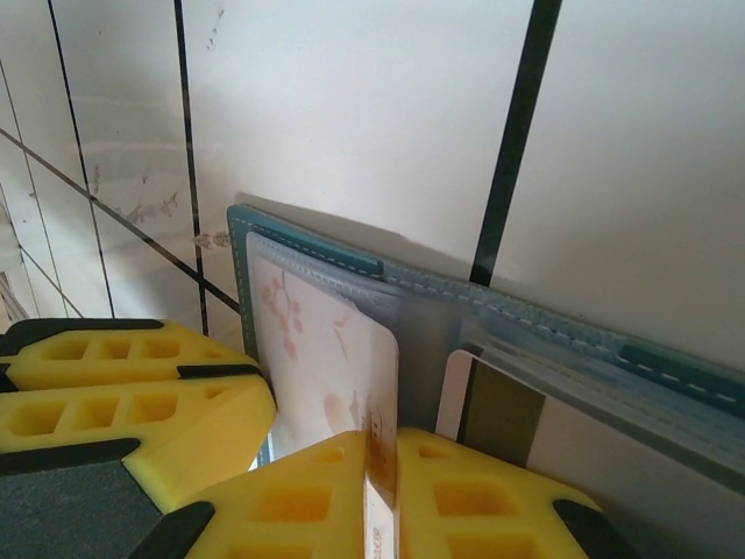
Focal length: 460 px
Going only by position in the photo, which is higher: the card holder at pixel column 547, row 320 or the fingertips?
the card holder at pixel column 547, row 320
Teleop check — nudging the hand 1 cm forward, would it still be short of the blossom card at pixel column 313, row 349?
yes
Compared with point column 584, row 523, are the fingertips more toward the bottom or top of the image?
top
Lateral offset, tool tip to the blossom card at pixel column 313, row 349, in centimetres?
1.6 cm to the left
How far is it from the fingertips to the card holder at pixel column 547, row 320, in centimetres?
4.4 cm
